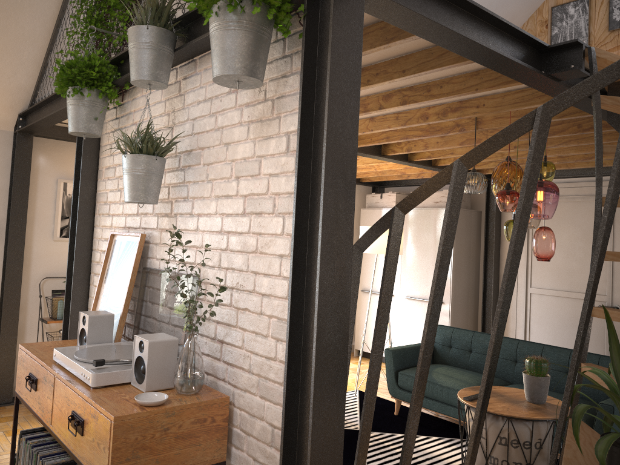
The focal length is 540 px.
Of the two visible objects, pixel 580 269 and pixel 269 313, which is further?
pixel 580 269

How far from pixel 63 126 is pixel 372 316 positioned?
432cm

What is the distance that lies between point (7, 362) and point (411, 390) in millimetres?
3493

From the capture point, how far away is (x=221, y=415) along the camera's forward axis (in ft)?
6.37

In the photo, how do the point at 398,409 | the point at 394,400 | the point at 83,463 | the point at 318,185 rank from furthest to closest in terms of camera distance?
the point at 394,400 → the point at 398,409 → the point at 83,463 → the point at 318,185

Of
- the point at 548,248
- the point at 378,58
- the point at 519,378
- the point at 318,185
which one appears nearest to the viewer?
the point at 318,185

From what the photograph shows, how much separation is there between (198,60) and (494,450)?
2.69 meters

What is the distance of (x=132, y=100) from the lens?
117 inches

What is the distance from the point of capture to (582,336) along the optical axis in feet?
4.35

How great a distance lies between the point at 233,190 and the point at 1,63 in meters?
3.24

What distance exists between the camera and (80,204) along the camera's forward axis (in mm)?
3251

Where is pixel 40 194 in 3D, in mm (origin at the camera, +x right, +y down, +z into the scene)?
(-2478, -144, 4938)

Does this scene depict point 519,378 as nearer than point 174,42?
No

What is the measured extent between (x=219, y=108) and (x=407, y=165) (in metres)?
3.51

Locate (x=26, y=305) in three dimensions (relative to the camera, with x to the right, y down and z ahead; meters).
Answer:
(-2.56, 0.87, 4.86)

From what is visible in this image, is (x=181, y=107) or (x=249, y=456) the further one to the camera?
(x=181, y=107)

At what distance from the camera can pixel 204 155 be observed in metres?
2.30

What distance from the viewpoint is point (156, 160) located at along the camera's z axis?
2298mm

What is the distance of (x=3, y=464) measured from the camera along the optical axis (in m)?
3.46

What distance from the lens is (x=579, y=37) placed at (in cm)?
579

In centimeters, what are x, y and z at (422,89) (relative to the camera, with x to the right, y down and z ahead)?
(65, -70, 311)

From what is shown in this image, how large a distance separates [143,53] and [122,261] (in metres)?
1.07

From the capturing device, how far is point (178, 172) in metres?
2.47
